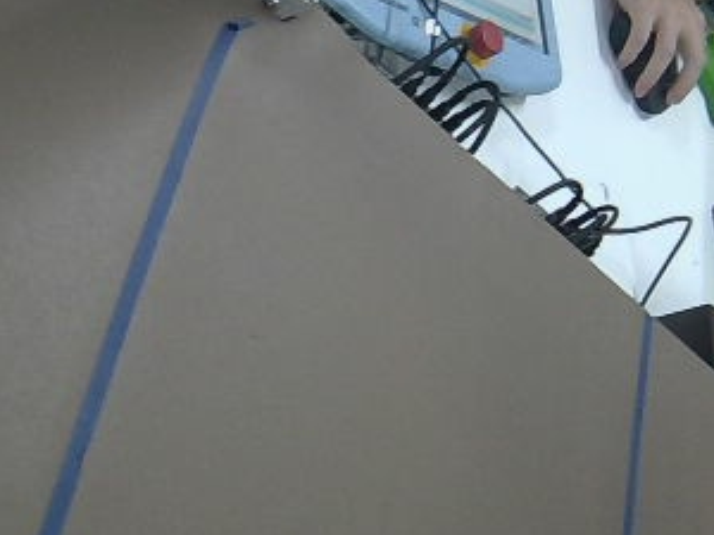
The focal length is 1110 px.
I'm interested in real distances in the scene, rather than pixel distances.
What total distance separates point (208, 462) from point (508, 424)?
23.6 cm

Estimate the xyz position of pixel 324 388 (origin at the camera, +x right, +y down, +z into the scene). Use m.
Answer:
(-0.017, 0.064, 0.579)

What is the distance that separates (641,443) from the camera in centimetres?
78.5

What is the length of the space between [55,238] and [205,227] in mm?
90

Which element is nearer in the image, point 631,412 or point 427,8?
point 631,412

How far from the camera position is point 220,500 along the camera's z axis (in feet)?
1.672

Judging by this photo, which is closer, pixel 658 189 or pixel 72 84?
pixel 72 84

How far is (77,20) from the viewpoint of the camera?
52.6 cm

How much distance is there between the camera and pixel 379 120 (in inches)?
26.57

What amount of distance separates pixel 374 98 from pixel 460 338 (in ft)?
0.501

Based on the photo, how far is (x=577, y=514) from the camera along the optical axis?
0.708 meters

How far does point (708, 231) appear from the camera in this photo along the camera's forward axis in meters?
1.190

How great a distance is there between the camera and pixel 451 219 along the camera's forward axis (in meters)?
0.699

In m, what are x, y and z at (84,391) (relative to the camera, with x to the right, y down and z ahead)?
(-0.119, 0.054, 0.472)

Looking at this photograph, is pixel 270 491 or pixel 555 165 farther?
pixel 555 165

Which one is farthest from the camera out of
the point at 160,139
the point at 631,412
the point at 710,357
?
the point at 710,357

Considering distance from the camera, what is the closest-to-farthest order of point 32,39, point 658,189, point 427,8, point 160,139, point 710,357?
point 32,39 < point 160,139 < point 427,8 < point 710,357 < point 658,189

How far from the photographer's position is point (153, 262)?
52.0 cm

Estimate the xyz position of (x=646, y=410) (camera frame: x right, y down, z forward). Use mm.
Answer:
(199, 100, 802)

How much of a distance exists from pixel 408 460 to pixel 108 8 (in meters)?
0.287

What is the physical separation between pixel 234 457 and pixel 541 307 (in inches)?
11.39

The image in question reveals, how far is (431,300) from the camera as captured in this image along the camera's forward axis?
2.178 ft

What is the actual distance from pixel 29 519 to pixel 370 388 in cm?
22.3
